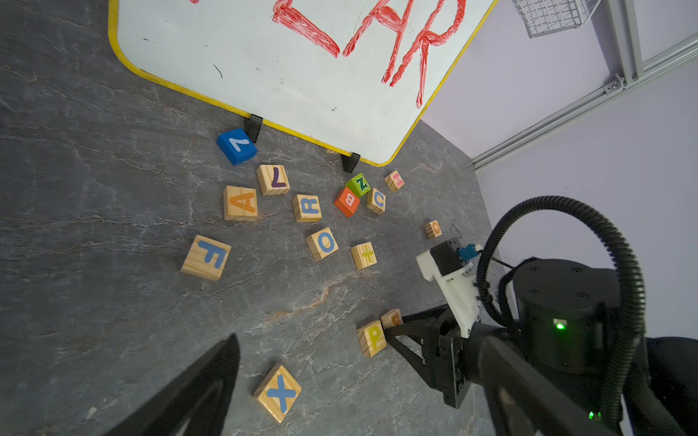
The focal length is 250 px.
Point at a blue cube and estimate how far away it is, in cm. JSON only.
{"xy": [238, 149], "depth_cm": 27.2}
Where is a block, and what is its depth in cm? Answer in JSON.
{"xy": [207, 258], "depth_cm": 21.7}
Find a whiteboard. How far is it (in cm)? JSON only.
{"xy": [248, 55], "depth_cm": 25.3}
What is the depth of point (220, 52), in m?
0.243
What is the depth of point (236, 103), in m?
0.277
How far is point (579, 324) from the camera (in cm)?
15.4
